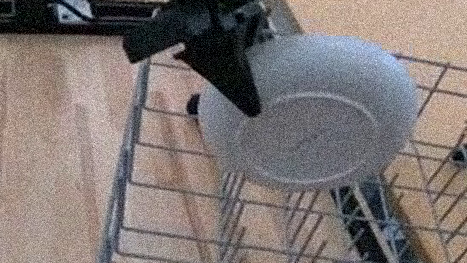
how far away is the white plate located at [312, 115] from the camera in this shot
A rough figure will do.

About 462 millimetres.

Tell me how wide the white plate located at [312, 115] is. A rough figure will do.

About 188 millimetres.

